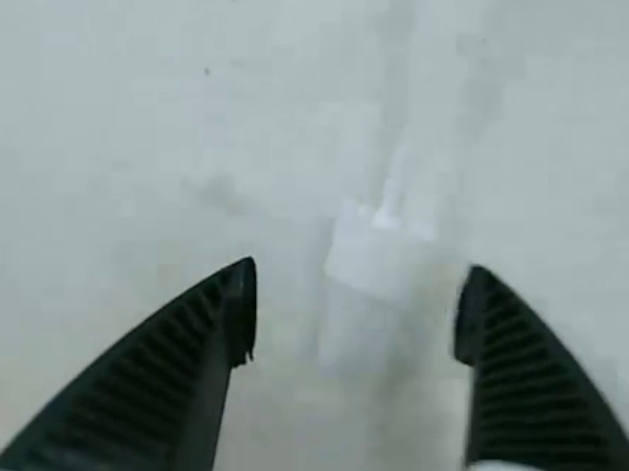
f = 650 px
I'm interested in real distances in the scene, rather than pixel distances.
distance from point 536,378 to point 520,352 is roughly 7 millimeters
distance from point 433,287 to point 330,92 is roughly 63 millimeters
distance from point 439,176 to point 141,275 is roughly 104 millimeters
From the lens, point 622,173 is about 163 millimeters away.
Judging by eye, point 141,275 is 217 millimeters from the camera.
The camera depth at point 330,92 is 188 millimeters.
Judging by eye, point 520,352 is 108 millimeters from the camera.
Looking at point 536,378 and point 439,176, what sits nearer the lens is point 536,378.
